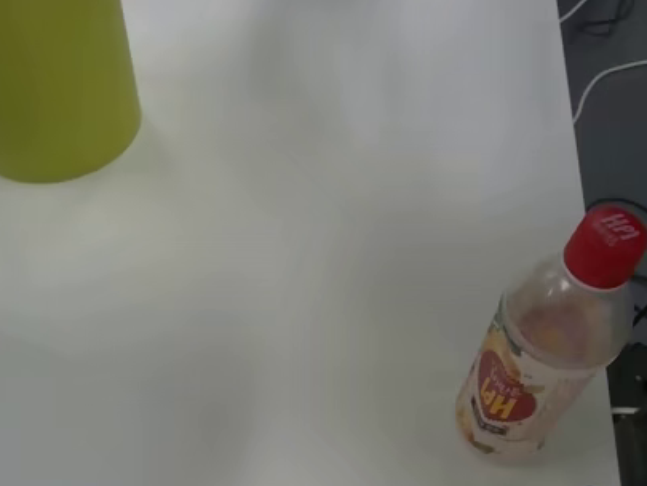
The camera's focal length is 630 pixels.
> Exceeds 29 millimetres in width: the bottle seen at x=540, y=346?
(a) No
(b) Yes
(b) Yes
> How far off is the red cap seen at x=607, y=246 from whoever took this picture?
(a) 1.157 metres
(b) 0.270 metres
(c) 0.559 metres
(b) 0.270 metres
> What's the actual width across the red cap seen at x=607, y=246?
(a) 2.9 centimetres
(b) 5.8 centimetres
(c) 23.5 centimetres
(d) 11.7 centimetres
(a) 2.9 centimetres
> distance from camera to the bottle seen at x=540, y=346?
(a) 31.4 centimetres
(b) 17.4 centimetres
(a) 31.4 centimetres
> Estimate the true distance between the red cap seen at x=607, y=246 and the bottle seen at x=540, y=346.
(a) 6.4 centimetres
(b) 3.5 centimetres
(a) 6.4 centimetres
